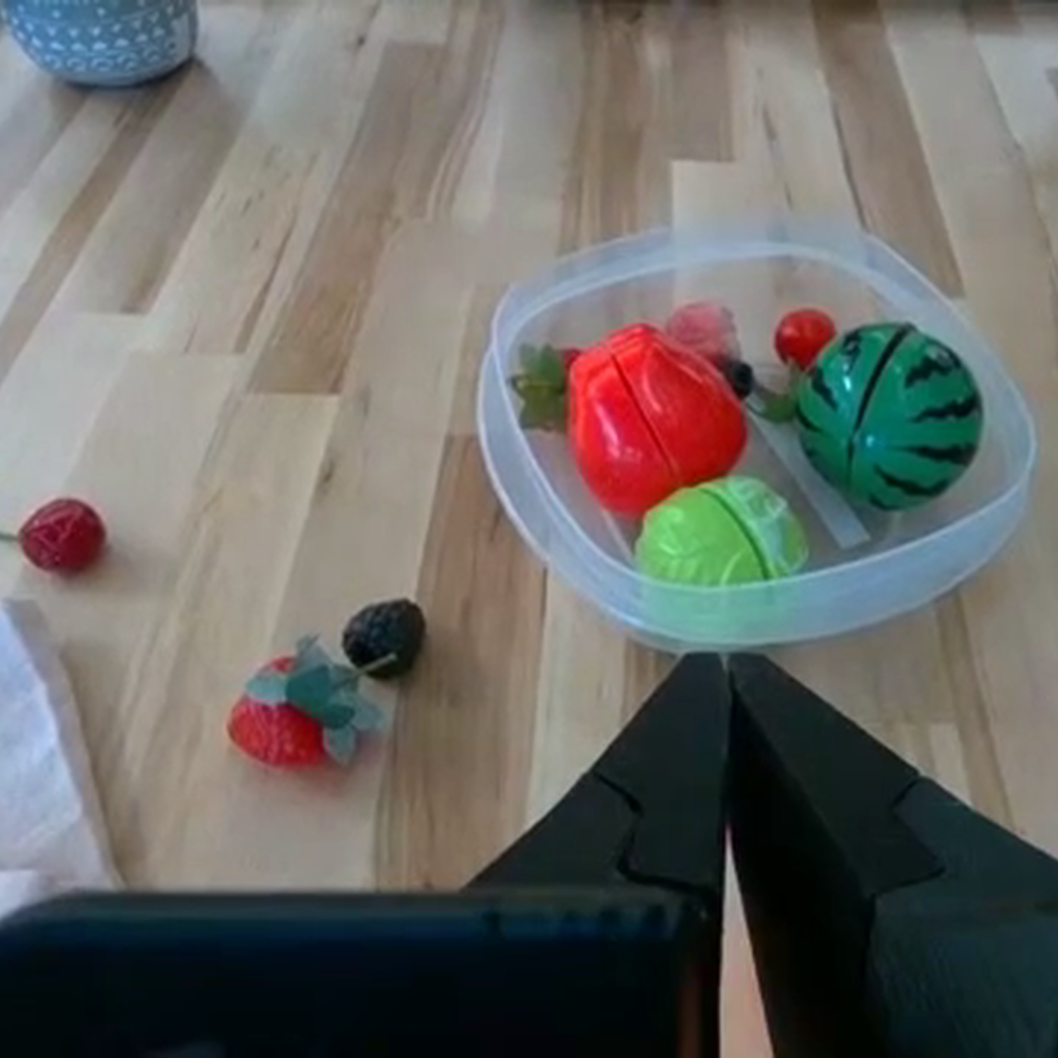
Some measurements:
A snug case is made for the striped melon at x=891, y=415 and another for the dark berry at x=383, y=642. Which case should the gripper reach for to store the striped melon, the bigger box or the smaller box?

the bigger box

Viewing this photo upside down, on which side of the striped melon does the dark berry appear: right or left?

right

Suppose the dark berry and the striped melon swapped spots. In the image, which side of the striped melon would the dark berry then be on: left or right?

right

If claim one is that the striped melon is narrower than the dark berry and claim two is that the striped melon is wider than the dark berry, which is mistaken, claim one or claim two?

claim one

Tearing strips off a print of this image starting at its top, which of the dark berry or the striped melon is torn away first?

the striped melon

